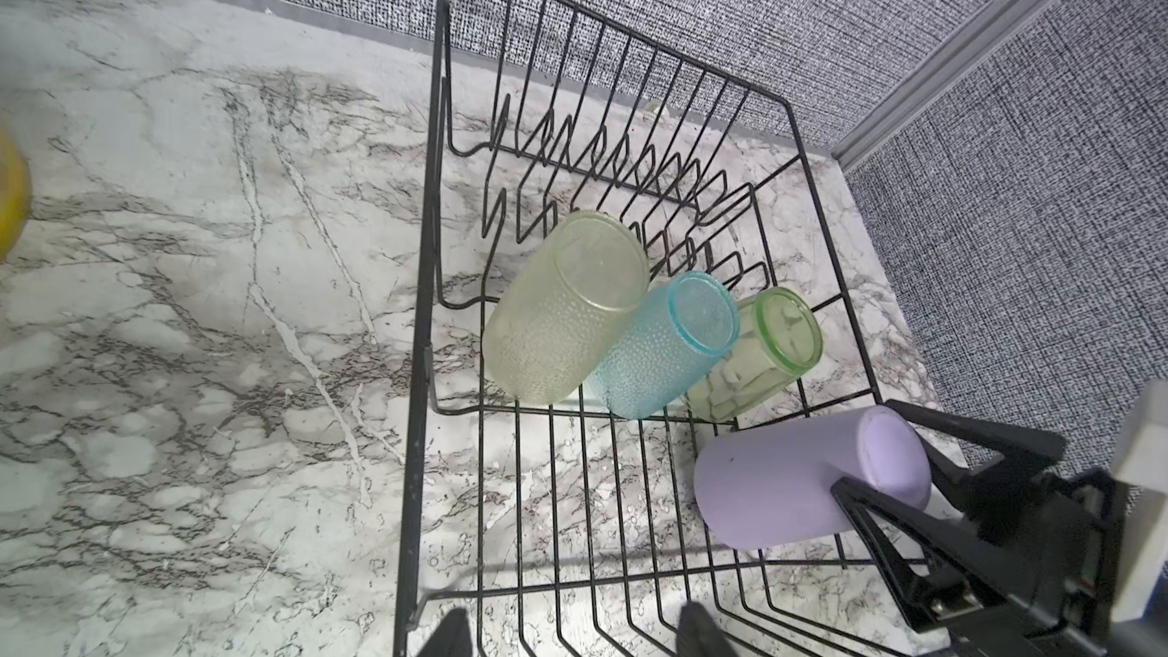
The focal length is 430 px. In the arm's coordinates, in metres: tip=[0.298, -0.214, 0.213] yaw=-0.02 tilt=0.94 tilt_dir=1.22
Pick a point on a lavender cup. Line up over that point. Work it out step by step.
Lavender cup: at (806, 481)
Where the gripper would land: (431, 600)
Gap right in the image ≈ 0.194 m
Gap up in the image ≈ 0.062 m
Image right, in the arm's axes = (cos(yaw), sin(yaw)) = (cos(-0.02), sin(-0.02)) = (1.000, -0.020)
Image up, in the arm's axes = (-sin(yaw), cos(yaw)) = (0.020, 1.000)
Move = gap right × image right + gap up × image up = 0.194 × (1.000, -0.020) + 0.062 × (0.020, 1.000) = (0.195, 0.058) m
Goal = tip + move = (0.298, -0.214) + (0.195, 0.058) = (0.493, -0.156) m
Distance to move = √(0.195² + 0.058²) = 0.203 m
Lined up before the move (within 0.02 m)? 0.203 ≥ 0.02, so no
